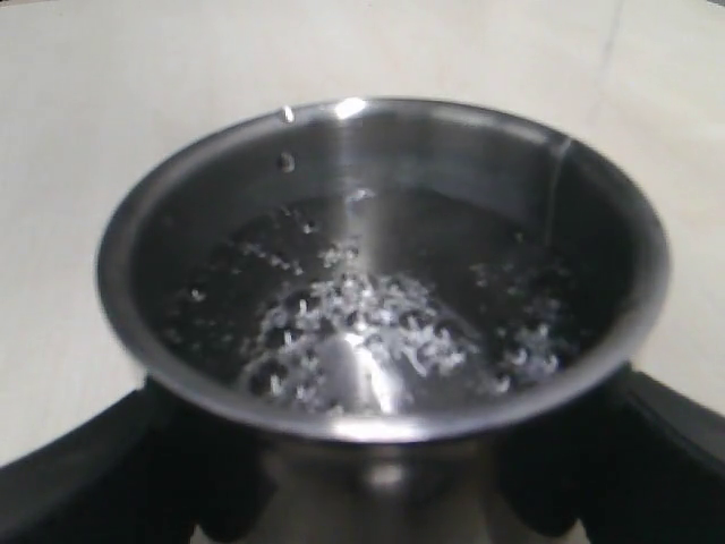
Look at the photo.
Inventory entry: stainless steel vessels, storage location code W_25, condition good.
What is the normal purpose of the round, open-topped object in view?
It is normally used to hold liquids or other contents.

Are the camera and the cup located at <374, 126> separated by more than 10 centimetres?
Yes

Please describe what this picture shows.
The picture shows a shiny metal container holding a clear liquid with bubbles, positioned between dark gripper parts above a pale surface.

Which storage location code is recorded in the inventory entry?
The code is W_25.

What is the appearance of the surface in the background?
The surface is pale, cream-coloured and largely plain.

